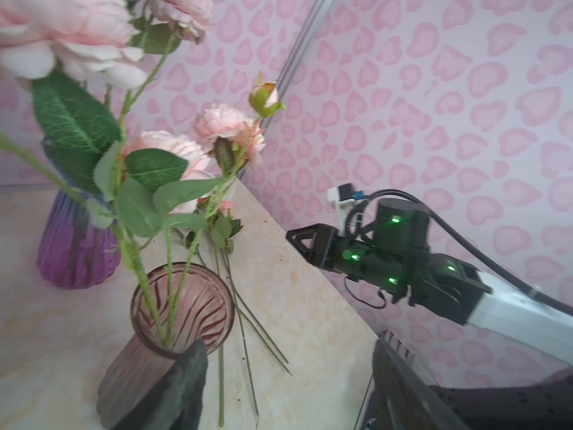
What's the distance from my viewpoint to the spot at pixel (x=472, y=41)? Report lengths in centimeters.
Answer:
54.8 cm
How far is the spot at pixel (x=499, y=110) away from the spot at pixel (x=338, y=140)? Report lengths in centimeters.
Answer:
38.0 cm
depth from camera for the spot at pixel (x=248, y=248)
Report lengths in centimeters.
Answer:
66.8 cm
